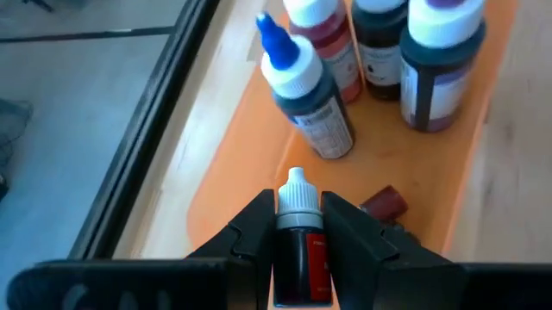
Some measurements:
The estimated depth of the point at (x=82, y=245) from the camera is 26cm.
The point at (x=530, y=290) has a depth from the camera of 4cm.
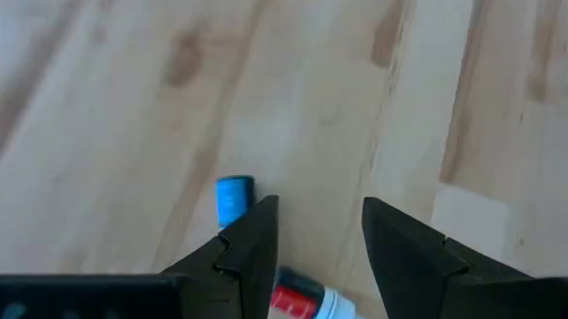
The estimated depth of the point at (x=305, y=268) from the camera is 16cm.
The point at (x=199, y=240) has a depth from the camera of 16cm.
